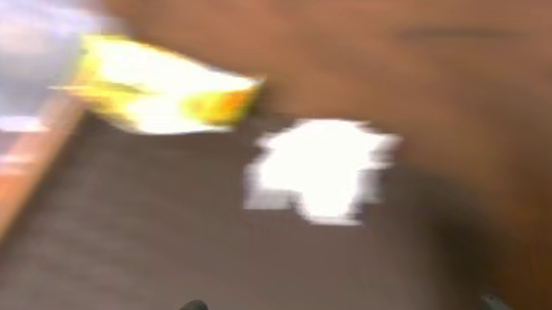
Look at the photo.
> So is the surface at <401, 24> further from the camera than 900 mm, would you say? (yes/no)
no
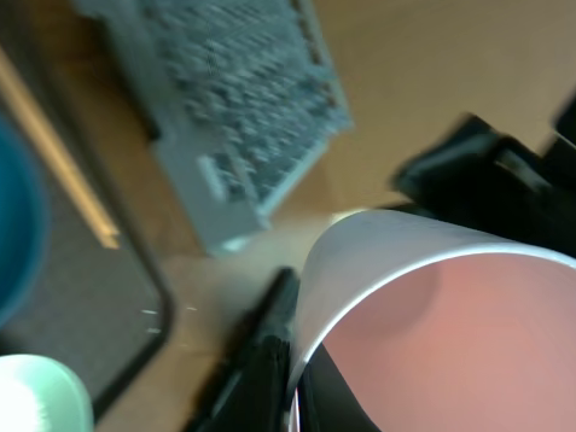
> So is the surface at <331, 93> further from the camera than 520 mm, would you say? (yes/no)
yes
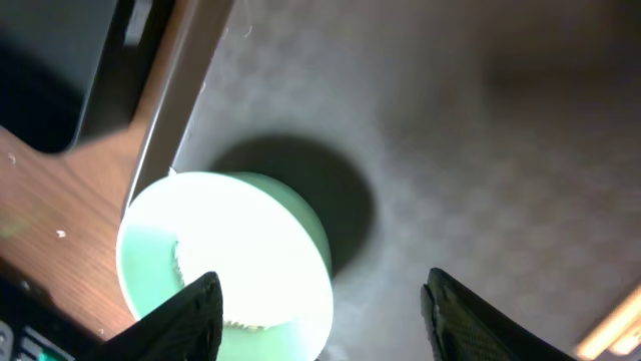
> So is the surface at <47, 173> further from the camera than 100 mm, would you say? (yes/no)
yes
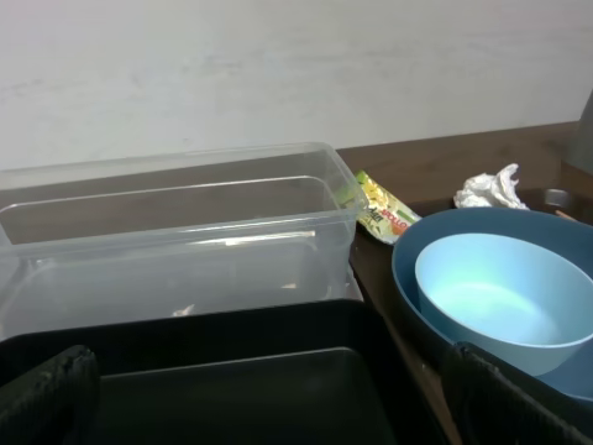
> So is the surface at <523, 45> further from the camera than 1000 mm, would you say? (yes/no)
no
